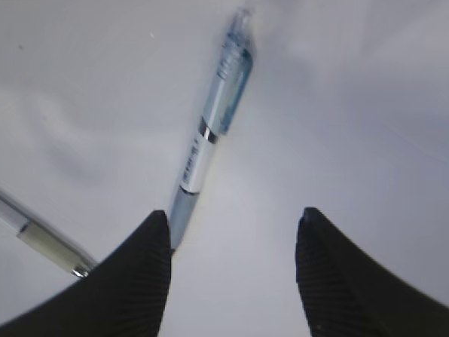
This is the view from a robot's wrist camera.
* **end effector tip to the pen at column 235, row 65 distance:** 7.9 cm
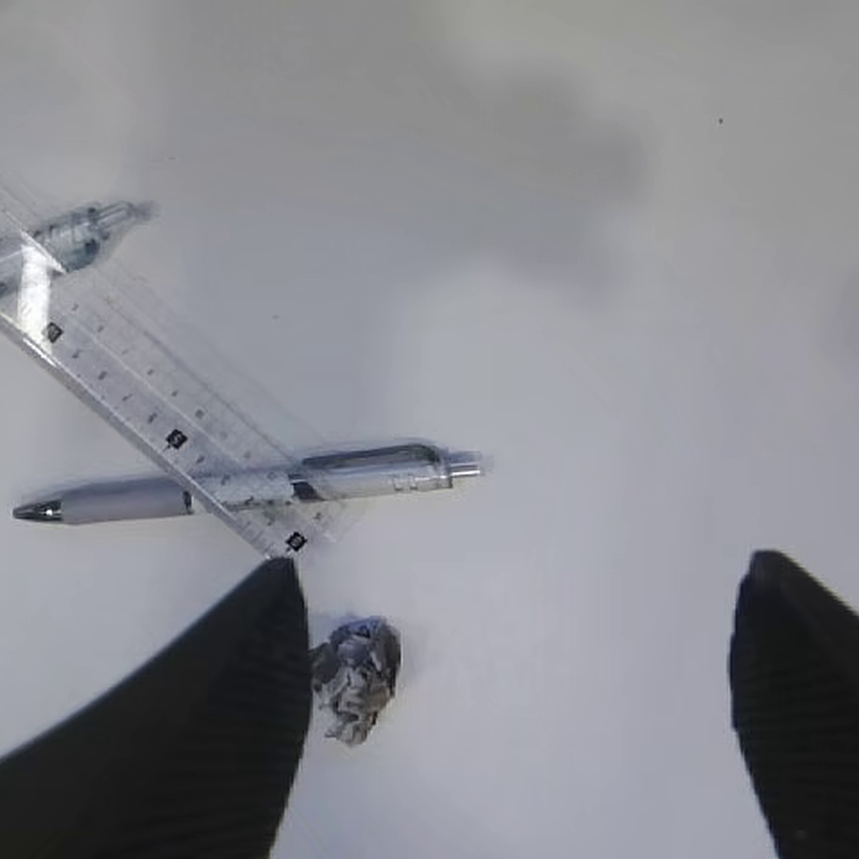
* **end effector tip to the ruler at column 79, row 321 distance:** 21.7 cm
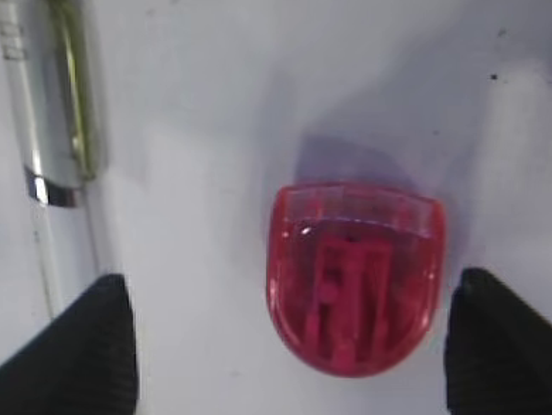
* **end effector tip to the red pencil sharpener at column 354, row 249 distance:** 2.7 cm
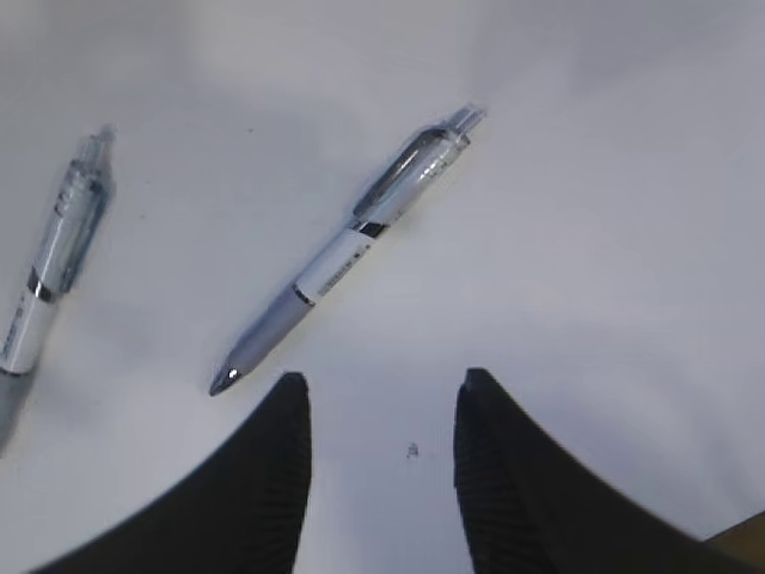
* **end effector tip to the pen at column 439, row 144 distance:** 11.5 cm
